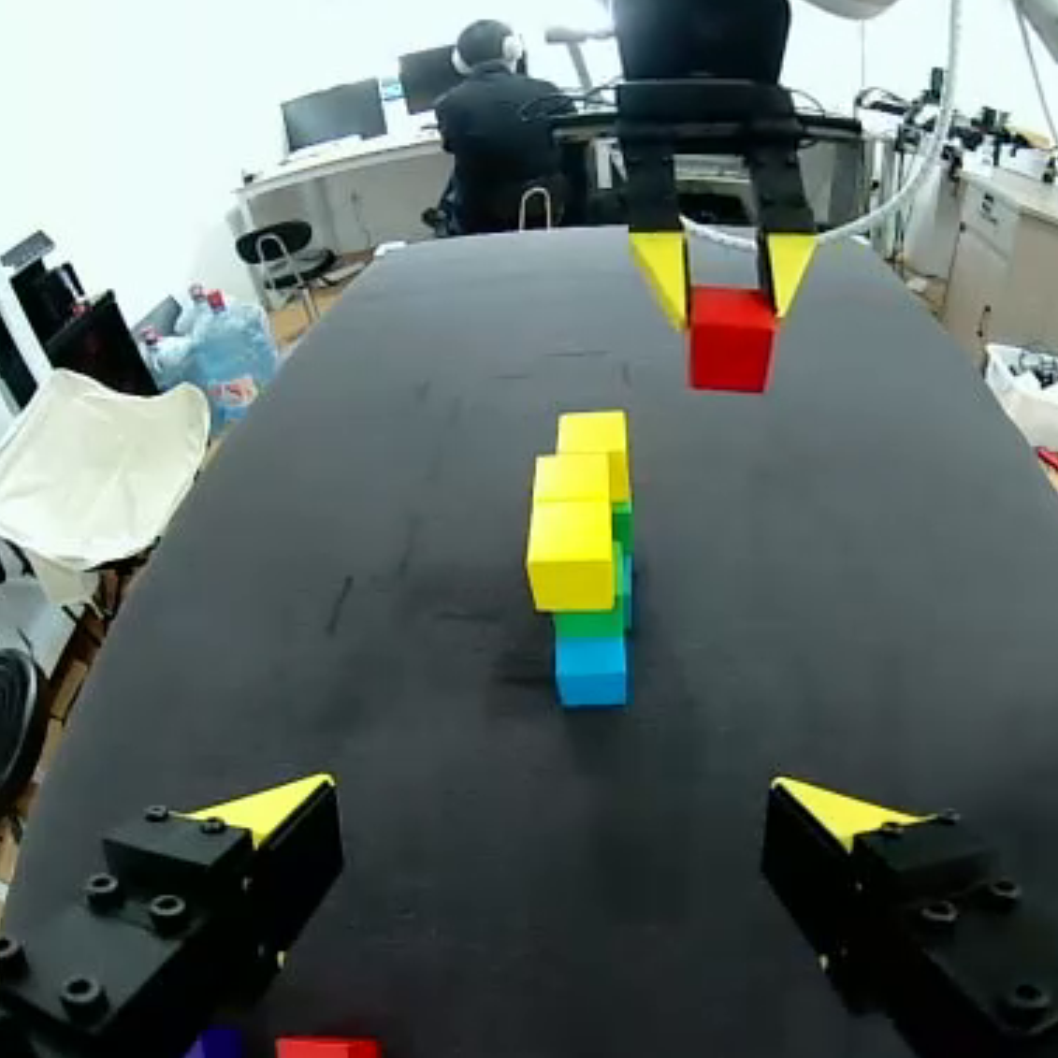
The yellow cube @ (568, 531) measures 3.2 cm across.
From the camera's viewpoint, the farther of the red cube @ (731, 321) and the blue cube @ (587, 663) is the blue cube.
